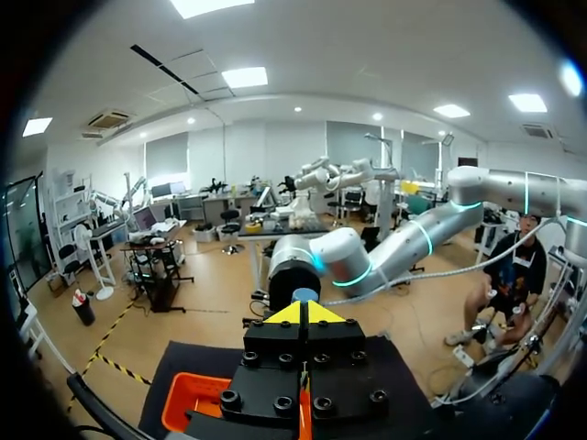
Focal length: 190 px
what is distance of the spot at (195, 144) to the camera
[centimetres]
432.0cm
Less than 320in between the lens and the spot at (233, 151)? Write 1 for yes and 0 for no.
1
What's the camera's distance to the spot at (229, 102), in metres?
2.723m
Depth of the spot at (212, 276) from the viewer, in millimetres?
2177mm
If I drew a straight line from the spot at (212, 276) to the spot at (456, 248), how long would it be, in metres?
4.021m
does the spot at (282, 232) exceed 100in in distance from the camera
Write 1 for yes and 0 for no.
0
